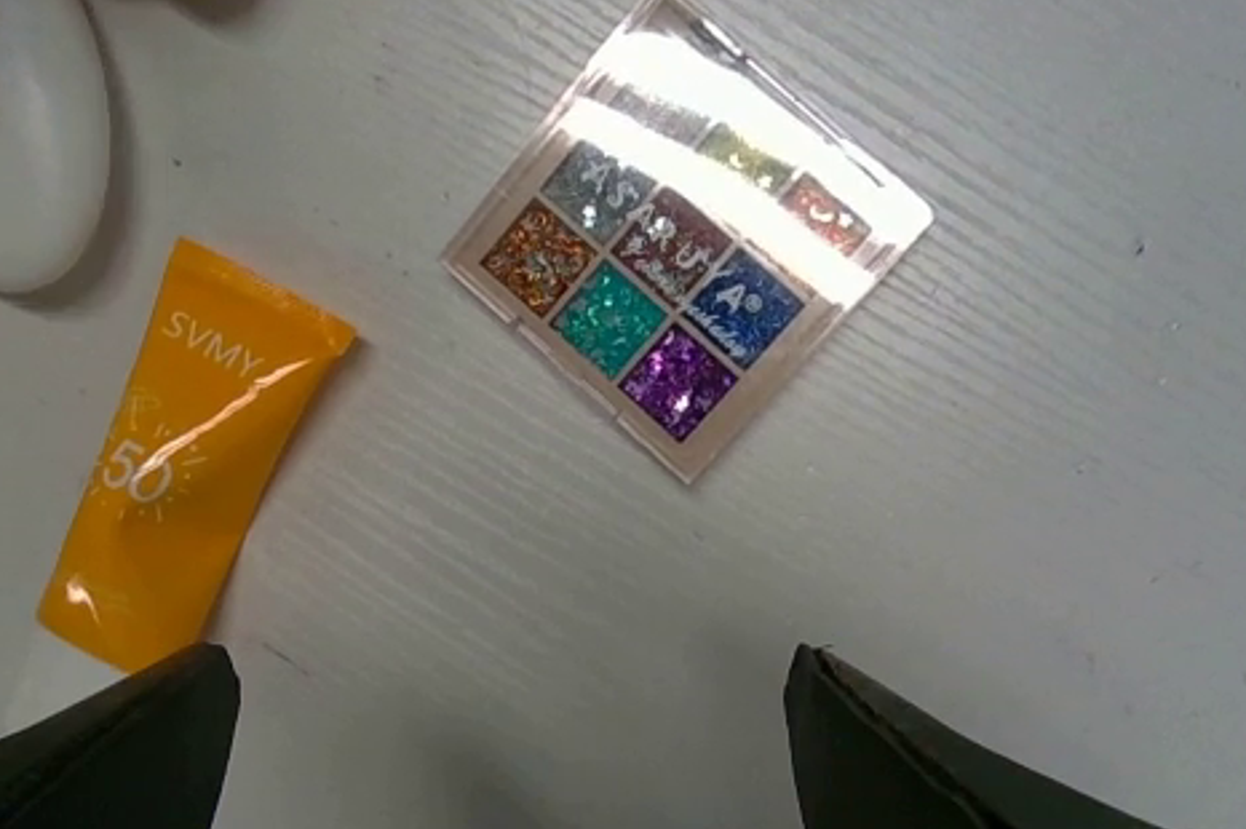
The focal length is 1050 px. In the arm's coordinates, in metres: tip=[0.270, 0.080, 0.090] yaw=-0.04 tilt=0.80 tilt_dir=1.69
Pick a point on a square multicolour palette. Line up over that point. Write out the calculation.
Square multicolour palette: at (688, 225)
Going straight down, the gripper lands at: (585, 596)
Offset right in the image ≈ 0.021 m
Offset up in the image ≈ 0.077 m
Image right, in the arm's axes = (cos(yaw), sin(yaw)) = (cos(-0.04), sin(-0.04)) = (0.999, -0.040)
Image up, in the arm's axes = (-sin(yaw), cos(yaw)) = (0.040, 0.999)
Move = offset right × image right + offset up × image up = 0.021 × (0.999, -0.040) + 0.077 × (0.040, 0.999) = (0.024, 0.076) m
Goal = tip + move = (0.270, 0.080) + (0.024, 0.076) = (0.294, 0.156) m
Length of the move = √(0.024² + 0.076²) = 0.080 m
Lined up already (within 0.02 m)? 0.080 ≥ 0.02, so no
